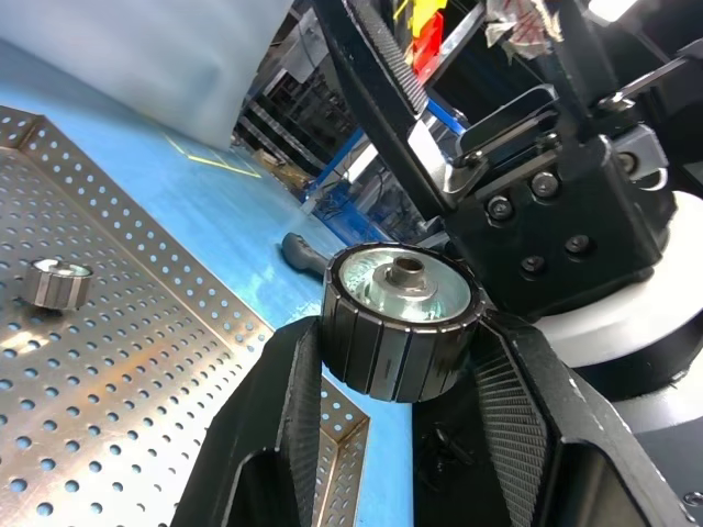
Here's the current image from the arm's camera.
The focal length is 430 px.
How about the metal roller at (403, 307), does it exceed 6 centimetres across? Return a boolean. False
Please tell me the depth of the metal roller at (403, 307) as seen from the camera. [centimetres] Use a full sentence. From where the picture was taken, the metal roller at (403, 307) is about 8.8 centimetres away.
